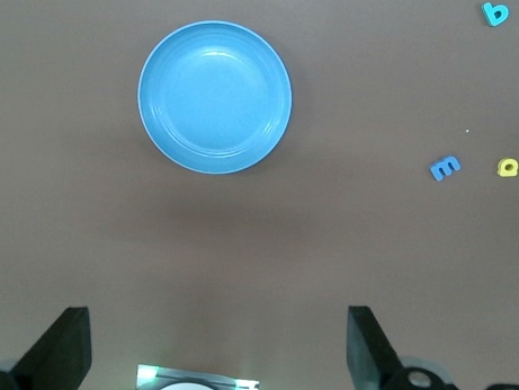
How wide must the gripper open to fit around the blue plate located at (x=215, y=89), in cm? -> Approximately 19.6 centimetres
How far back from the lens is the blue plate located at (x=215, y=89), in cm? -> Approximately 57.6 centimetres
